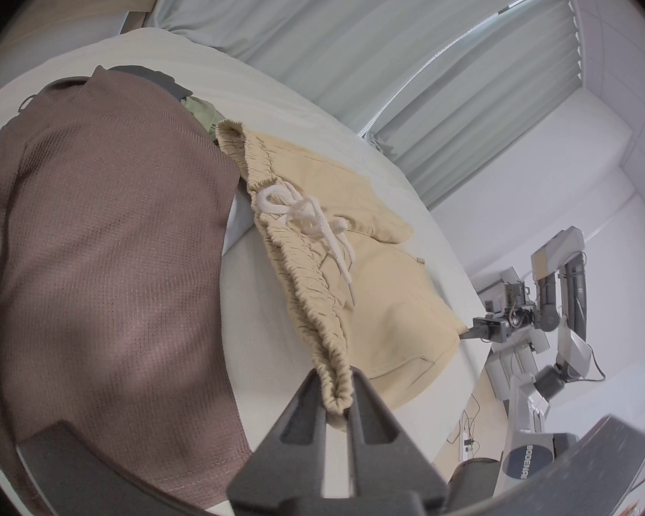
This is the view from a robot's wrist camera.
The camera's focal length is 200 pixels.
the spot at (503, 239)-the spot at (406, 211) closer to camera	spot at (406, 211)
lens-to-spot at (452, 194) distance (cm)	192.4
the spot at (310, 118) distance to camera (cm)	67.4
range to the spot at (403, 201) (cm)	80.9
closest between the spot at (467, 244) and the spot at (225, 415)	spot at (225, 415)
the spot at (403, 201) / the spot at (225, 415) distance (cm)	89.3
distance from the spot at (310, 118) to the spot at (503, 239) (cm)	215.8
